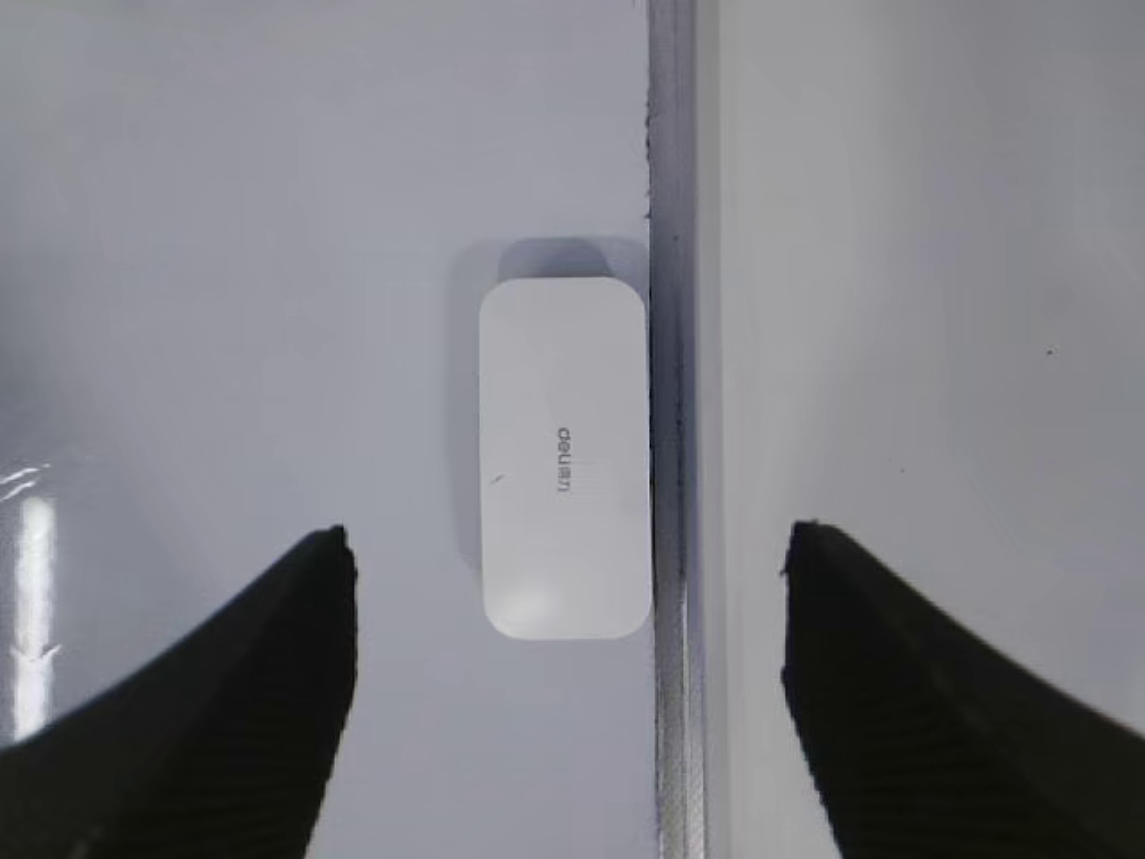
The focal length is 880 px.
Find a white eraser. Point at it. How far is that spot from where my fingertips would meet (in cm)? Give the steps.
Where the fingertips would meet: at (568, 581), depth: about 12.1 cm
White eraser: at (566, 505), depth: about 31.7 cm
Ahead = object depth - fingertip depth = 31.7 - 12.1 = 19.6 cm
Right of the fingertips: about -0.3 cm
Down from the fingertips: about 1.4 cm
Straight-line distance = sqrt(ahead^2 + right^2 + down^2) = sqrt(19.6^2 + (-0.3)^2 + 1.4^2) = 19.7 cm
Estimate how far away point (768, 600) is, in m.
0.356
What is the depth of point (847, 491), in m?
0.357
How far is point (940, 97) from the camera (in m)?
0.358
